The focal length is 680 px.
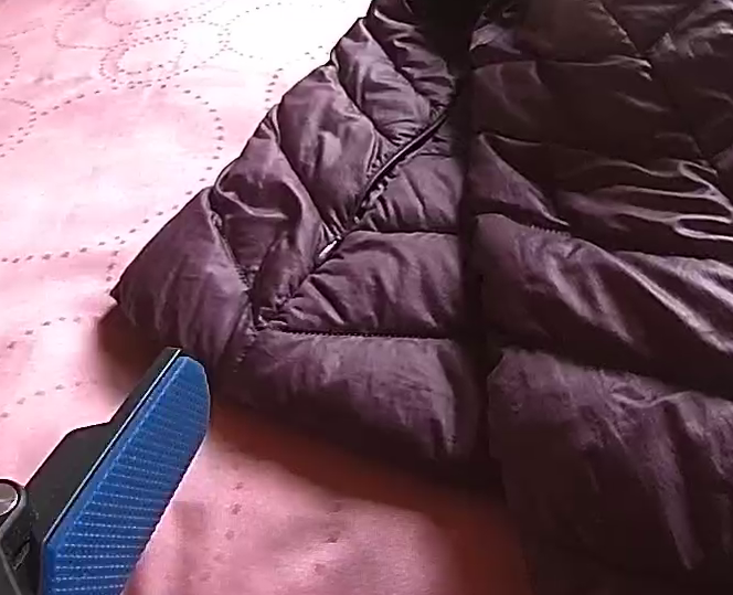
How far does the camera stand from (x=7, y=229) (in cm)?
31.0

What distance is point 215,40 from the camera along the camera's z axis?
17.18 inches

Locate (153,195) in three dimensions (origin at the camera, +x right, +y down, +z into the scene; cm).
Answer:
(-10.4, -4.5, 32.1)

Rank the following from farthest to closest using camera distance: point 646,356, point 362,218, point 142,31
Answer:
point 142,31
point 362,218
point 646,356

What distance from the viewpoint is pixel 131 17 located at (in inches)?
18.72

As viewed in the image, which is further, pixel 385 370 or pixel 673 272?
pixel 385 370

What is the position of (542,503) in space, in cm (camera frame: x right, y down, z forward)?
(4.3, 5.4, 16.8)

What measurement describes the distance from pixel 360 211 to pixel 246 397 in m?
0.09

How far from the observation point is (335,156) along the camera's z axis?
29.3 centimetres

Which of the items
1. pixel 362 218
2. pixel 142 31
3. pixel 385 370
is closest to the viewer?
pixel 385 370

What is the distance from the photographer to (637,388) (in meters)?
0.17

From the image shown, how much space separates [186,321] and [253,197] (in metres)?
0.06

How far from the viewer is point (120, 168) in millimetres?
338

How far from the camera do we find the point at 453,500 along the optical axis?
7.92 inches

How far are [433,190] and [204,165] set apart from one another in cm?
13.0

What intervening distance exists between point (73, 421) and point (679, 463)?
0.20 m

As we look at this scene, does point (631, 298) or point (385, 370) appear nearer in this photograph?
point (631, 298)

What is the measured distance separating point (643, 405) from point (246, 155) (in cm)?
20.1

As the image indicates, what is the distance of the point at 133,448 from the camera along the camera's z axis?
9.8cm

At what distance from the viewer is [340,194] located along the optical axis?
0.28 metres

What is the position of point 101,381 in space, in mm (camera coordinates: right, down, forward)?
(-100, 34, 245)

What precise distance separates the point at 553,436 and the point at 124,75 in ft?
1.18

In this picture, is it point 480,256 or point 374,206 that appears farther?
point 374,206
